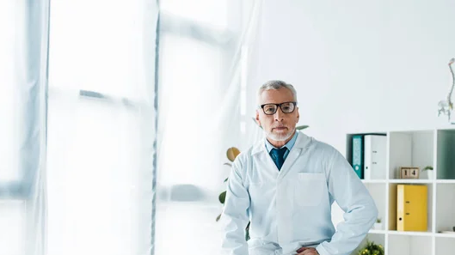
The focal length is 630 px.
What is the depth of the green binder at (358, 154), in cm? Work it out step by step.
Endpoints: (359, 134), (359, 177)
True size: about 25.3 cm
Size in the image = 177 - 134 = 43 px
Depth = focal length * true size / size in the image = 630 * 25.3 / 43 = 370.7 cm
